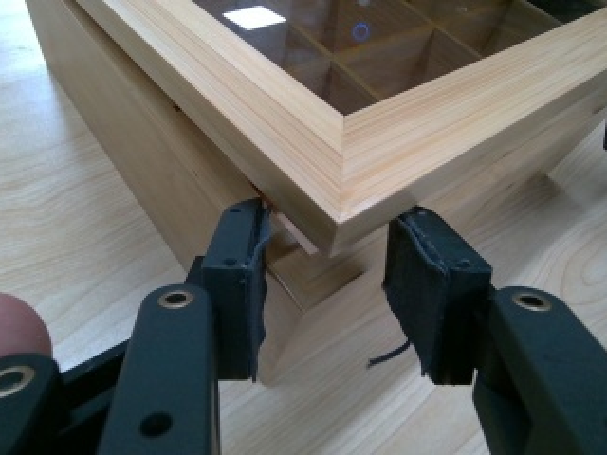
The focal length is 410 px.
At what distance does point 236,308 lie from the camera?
75 mm

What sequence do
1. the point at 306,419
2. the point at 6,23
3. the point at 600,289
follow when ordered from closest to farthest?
the point at 306,419
the point at 600,289
the point at 6,23

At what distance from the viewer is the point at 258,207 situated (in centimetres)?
9.7

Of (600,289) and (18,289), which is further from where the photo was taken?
(600,289)

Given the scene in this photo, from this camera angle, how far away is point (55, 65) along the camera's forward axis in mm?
225

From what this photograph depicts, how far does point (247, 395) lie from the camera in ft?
0.53

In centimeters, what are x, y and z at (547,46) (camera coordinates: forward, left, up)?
(14.4, -8.4, 6.2)

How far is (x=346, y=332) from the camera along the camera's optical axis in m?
0.18

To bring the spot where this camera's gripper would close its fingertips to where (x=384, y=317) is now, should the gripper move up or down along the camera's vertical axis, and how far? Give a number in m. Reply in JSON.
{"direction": "down", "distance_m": 0.035}

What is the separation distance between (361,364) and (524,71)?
12.6 cm

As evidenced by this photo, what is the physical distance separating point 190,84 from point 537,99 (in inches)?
3.57

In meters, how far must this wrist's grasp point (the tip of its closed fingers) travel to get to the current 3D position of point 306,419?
0.08

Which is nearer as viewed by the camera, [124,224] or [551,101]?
[551,101]

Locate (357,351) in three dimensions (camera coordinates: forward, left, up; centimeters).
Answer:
(18.2, -2.3, -5.5)

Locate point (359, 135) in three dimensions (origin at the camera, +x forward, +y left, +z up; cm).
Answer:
(9.2, -1.2, 2.0)

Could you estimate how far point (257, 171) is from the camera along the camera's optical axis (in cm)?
9.0

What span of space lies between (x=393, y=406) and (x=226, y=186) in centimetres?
12.0

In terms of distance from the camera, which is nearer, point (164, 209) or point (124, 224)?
point (164, 209)

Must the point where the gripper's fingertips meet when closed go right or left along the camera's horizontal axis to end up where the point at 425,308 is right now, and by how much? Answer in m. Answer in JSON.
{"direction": "right", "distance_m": 0.019}

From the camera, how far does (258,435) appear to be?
15.5cm

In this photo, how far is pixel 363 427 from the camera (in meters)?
0.16

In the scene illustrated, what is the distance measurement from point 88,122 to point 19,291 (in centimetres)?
9.9

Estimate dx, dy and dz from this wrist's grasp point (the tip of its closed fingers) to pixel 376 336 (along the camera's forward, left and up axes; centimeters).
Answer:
(7.4, -2.8, -4.2)

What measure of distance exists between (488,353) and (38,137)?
232mm

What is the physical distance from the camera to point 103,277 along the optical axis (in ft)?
0.58

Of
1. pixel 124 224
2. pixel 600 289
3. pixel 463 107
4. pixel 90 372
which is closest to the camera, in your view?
pixel 90 372

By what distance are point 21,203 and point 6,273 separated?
0.04 meters
